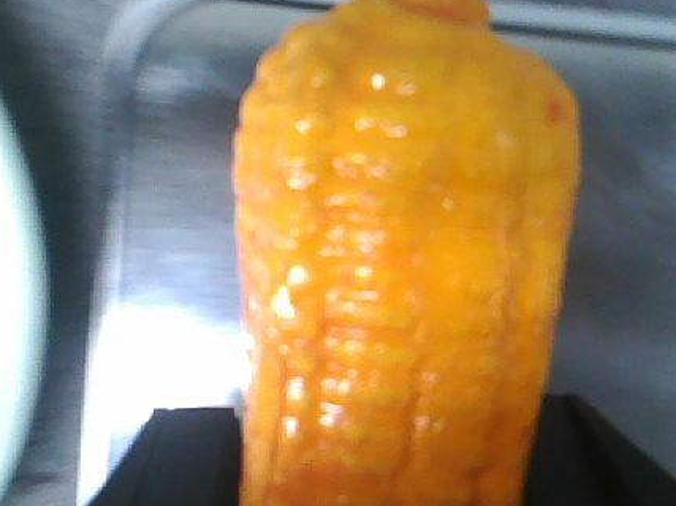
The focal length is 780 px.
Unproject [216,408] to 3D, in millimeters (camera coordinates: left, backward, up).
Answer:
(17, -106, -21)

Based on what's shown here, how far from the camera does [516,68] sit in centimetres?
9.4

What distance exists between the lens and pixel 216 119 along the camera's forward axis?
0.170 metres

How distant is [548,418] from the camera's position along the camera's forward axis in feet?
0.342

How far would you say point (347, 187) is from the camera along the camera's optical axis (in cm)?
8.6

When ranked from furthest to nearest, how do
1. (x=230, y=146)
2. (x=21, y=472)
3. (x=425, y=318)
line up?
(x=21, y=472) → (x=230, y=146) → (x=425, y=318)

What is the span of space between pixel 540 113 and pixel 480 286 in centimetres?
2.3

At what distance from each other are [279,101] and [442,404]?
40mm

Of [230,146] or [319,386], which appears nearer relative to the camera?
[319,386]

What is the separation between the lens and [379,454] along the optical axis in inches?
3.43

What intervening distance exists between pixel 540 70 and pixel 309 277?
39mm

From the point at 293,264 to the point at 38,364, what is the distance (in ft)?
0.413

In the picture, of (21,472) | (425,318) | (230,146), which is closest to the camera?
(425,318)

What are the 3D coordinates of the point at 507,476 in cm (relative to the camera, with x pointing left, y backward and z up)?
(-2.0, -9.3, -2.7)

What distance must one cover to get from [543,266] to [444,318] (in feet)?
0.051

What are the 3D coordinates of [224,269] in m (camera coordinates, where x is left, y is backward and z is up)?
(0.025, -0.173, -0.004)

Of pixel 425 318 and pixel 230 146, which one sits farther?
pixel 230 146

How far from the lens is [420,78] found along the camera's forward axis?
0.289ft

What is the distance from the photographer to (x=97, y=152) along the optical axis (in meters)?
0.184

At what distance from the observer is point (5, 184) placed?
0.584 ft

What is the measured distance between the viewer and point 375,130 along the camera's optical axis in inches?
3.39

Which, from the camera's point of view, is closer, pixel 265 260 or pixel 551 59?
pixel 265 260
